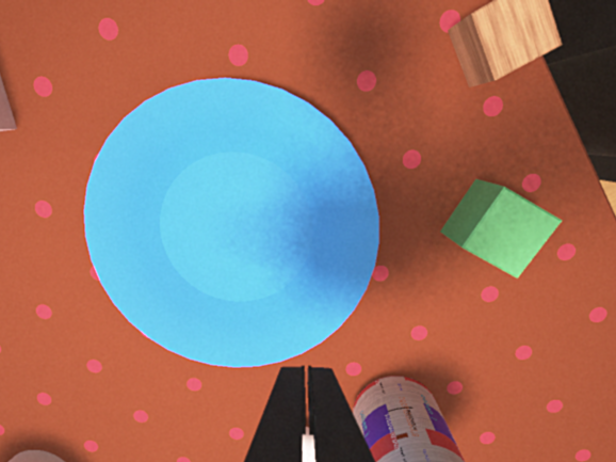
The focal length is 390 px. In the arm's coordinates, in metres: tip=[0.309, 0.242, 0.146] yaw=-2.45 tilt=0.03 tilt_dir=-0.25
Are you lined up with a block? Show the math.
Block: pixel (500, 226)
Where the gripper would land: (304, 269)
Gap right in the picture ≈ 0.093 m
Gap up in the picture ≈ 0.035 m
Picture right, in the arm's axes = (cos(yaw), sin(yaw)) = (cos(-2.45), sin(-2.45)) = (-0.770, -0.638)
Picture up, in the arm's axes = (-sin(yaw), cos(yaw)) = (0.638, -0.770)
Move = gap right × picture right + gap up × picture up = 0.093 × (-0.770, -0.638) + 0.035 × (0.638, -0.770) = (-0.049, -0.086) m
New position = tip + move = (0.309, 0.242) + (-0.049, -0.086) = (0.260, 0.156) m
Length of the move = √((-0.049)² + (-0.086)²) = 0.099 m
Lined up (within 0.02 m)? 0.099 ≥ 0.02, so no
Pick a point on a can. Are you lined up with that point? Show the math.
Can: pixel (415, 448)
Where the gripper would land: (304, 269)
Gap right in the picture ≈ 0.056 m
Gap up in the picture ≈ -0.070 m
Picture right, in the arm's axes = (cos(yaw), sin(yaw)) = (cos(-2.45), sin(-2.45)) = (-0.770, -0.638)
Picture up, in the arm's axes = (-sin(yaw), cos(yaw)) = (0.638, -0.770)
Move = gap right × picture right + gap up × picture up = 0.056 × (-0.770, -0.638) + (-0.070) × (0.638, -0.770) = (-0.088, 0.018) m
New position = tip + move = (0.309, 0.242) + (-0.088, 0.018) = (0.221, 0.260) m
Length of the move = √((-0.088)² + 0.018²) = 0.090 m
Lined up (within 0.02 m)? 0.090 ≥ 0.02, so no
